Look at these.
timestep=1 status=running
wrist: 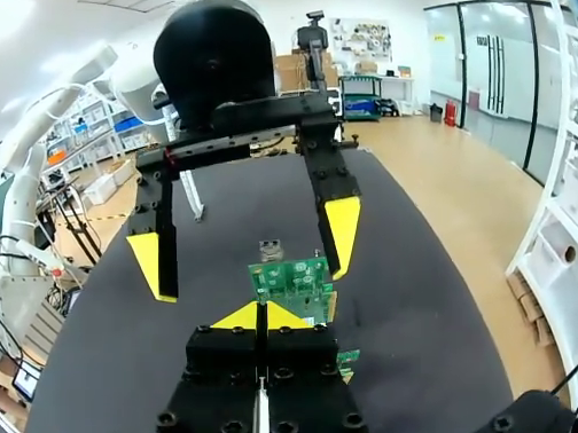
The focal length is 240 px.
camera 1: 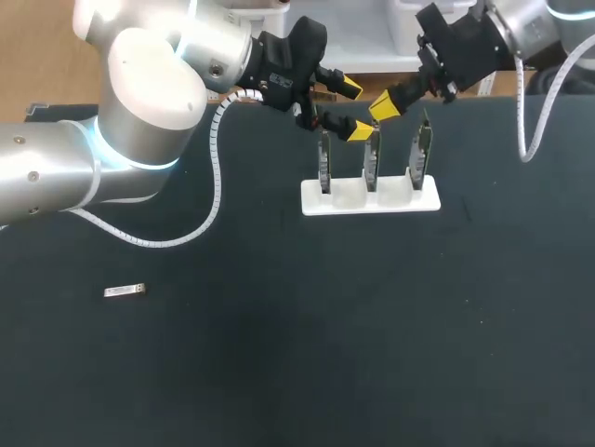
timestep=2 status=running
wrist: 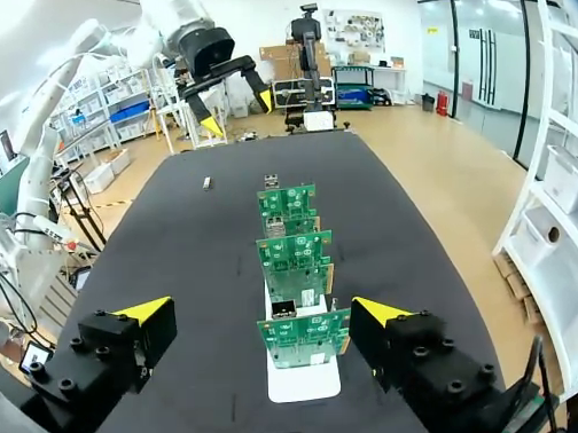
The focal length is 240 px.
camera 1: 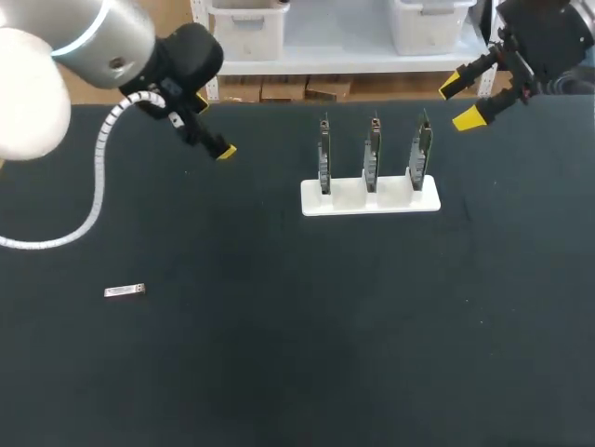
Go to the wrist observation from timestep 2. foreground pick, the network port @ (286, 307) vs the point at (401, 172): the network port @ (286, 307)
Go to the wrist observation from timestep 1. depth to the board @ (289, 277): 19 centimeters
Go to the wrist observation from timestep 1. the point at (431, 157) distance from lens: 228 centimeters
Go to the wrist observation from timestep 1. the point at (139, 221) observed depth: 12 centimeters
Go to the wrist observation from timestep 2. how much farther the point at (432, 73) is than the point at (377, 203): 292 centimeters
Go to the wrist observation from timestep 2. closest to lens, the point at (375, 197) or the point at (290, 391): the point at (290, 391)
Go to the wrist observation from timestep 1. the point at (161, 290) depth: 10 centimeters
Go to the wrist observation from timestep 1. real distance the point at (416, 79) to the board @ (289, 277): 479 centimeters
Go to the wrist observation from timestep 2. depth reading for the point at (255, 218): 47 centimeters
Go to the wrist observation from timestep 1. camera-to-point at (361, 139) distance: 279 centimeters
